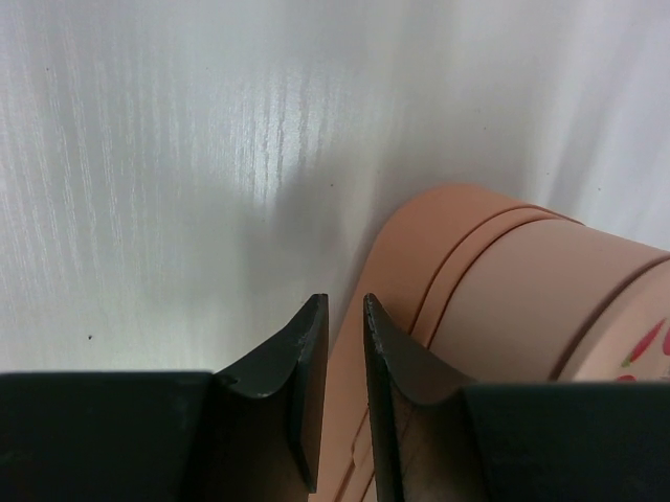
Q: What is the lateral distance, with direction, from the gripper tips to the strawberry-print lid in millimetres?
A: 67 mm to the right or so.
Q: How far is the strawberry-print lid from where the picture was taken in millimetres?
A: About 96 mm.
